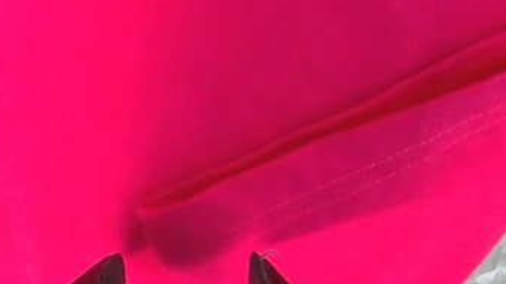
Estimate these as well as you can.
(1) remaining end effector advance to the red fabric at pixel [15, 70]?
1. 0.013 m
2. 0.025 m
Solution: 2
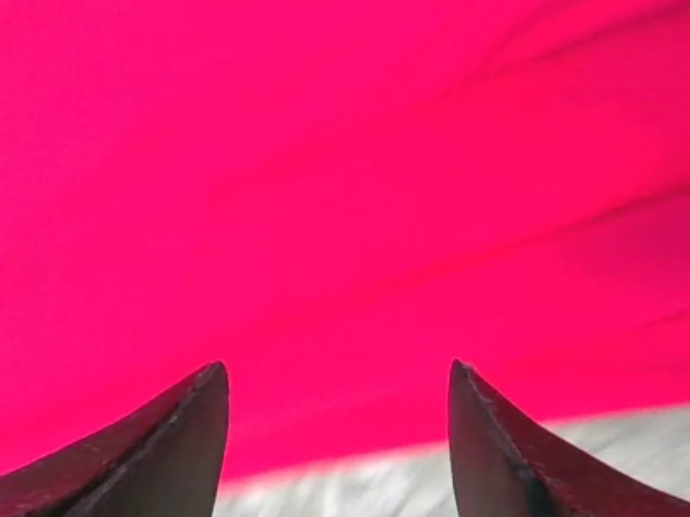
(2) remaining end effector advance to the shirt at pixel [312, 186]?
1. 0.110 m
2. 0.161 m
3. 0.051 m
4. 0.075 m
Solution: 1
